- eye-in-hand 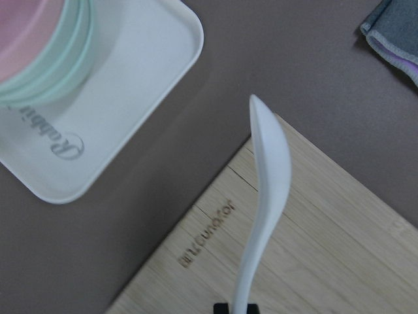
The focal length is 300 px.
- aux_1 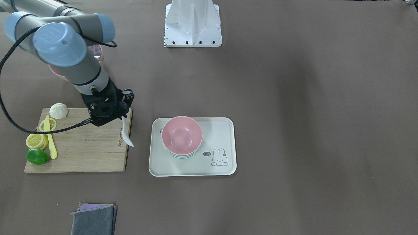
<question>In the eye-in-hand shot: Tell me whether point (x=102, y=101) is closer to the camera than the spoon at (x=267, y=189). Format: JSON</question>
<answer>{"answer": false}</answer>
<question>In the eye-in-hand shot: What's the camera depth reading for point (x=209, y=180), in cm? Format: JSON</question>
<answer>{"answer_cm": 30.2}</answer>
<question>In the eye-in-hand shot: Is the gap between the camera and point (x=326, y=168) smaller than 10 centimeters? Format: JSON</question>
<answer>{"answer": false}</answer>
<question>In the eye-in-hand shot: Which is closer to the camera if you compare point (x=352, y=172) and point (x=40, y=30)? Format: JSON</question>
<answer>{"answer": "point (x=40, y=30)"}</answer>
